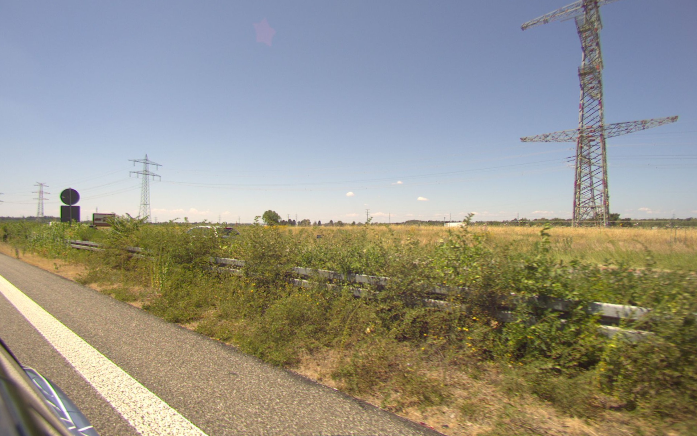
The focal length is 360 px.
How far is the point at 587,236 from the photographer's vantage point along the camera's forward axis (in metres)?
24.5

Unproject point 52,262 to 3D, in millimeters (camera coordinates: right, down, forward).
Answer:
(-10843, 1669, 13512)

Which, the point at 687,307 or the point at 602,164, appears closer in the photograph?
the point at 687,307

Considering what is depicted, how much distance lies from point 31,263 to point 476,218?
16.0m

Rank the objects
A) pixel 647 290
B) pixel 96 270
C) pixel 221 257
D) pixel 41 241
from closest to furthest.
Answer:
pixel 647 290 → pixel 221 257 → pixel 96 270 → pixel 41 241

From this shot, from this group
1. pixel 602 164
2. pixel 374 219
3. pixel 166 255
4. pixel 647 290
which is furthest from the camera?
pixel 602 164

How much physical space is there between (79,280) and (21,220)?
22.8 meters

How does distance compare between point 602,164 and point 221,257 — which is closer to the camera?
point 221,257

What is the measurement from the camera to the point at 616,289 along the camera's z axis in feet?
10.4

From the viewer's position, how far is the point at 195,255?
7.94 m

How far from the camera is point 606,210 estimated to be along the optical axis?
7858 centimetres

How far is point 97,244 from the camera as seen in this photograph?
1164 centimetres

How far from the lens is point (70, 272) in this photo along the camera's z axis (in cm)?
1077

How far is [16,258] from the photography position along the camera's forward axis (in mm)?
15080

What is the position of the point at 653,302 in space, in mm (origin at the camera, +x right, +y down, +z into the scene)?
(2529, 680, 2951)

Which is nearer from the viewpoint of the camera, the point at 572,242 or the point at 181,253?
the point at 181,253

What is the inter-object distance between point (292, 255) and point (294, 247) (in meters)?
0.19

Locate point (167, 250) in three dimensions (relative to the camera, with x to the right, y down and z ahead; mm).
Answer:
(-4076, 759, 8422)

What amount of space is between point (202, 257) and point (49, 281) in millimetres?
4678

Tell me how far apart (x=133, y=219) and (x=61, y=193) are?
758cm

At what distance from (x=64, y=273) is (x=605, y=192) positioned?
9461cm

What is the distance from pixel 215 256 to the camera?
7.38 meters

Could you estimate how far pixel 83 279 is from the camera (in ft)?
31.5
